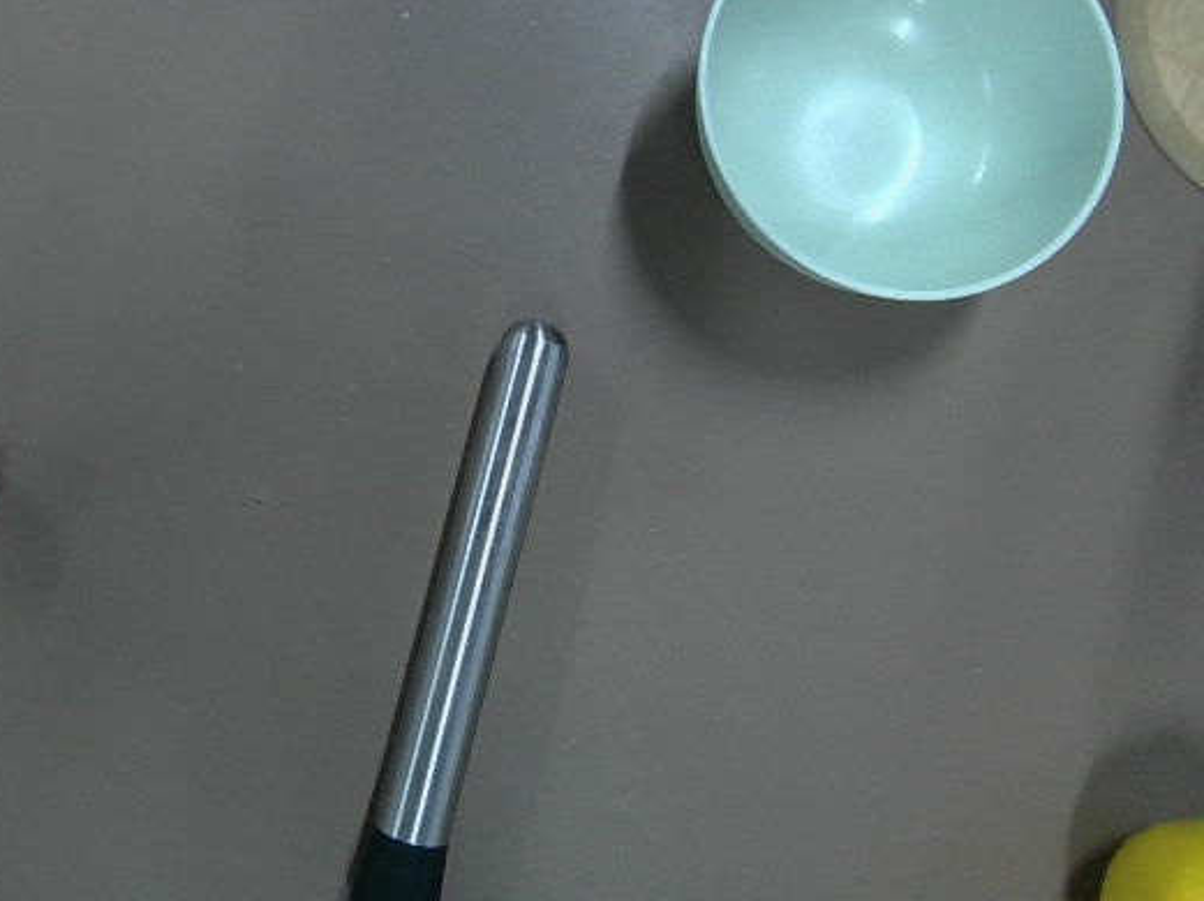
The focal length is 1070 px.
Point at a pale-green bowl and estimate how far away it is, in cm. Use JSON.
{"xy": [909, 82], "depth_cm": 37.6}
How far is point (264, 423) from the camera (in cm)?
37.1
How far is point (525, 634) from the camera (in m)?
0.366
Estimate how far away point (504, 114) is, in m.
0.385
